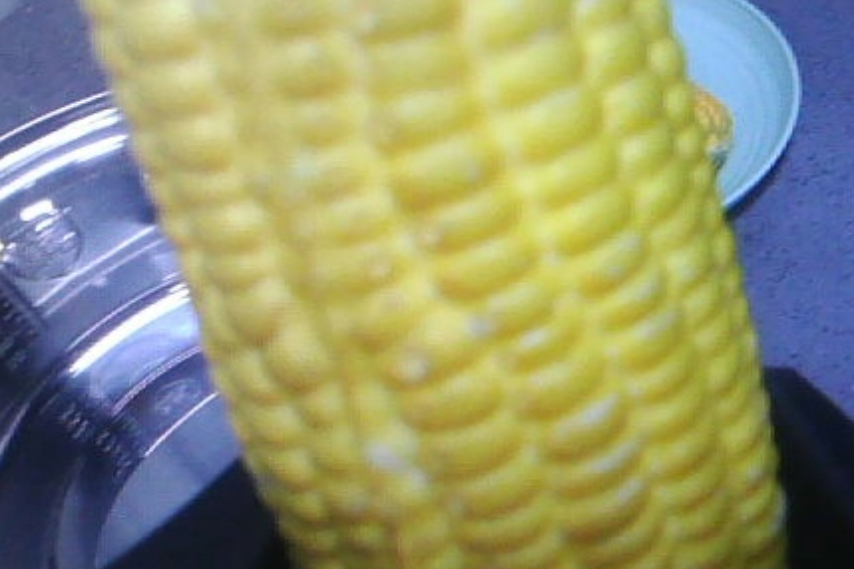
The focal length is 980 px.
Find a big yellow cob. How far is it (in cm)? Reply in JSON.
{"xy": [454, 237], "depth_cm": 7.3}
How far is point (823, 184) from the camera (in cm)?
49.5
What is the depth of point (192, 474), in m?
0.38
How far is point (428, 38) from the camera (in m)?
0.07
